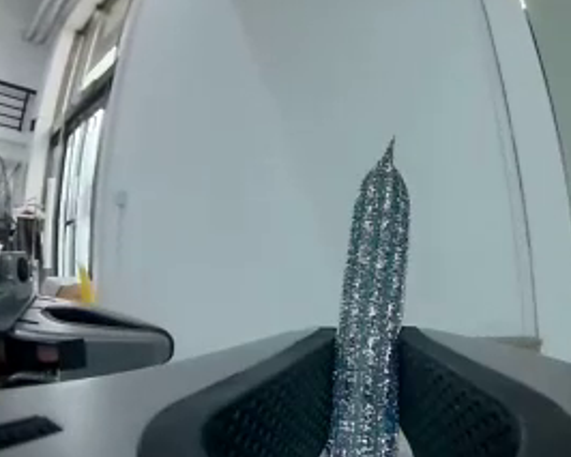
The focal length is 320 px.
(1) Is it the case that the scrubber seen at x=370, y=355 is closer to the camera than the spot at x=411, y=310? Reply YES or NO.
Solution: YES
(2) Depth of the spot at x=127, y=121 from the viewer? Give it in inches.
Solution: Approx. 74.6 inches
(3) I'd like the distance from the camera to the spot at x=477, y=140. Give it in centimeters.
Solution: Approx. 64.0 centimeters
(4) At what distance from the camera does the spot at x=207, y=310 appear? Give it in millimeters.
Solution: Approx. 1281 millimeters
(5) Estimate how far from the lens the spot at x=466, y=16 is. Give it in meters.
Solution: Approx. 0.638 meters
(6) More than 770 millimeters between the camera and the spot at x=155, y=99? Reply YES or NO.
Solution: YES
